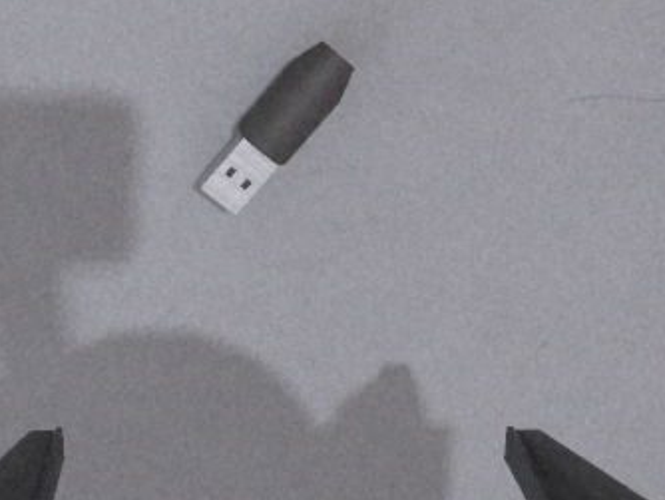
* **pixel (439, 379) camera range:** 0.201 m
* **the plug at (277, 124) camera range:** 0.163 m
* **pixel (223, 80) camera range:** 0.171 m
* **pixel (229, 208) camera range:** 0.169 m
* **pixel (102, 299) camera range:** 0.182 m
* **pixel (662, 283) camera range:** 0.202 m
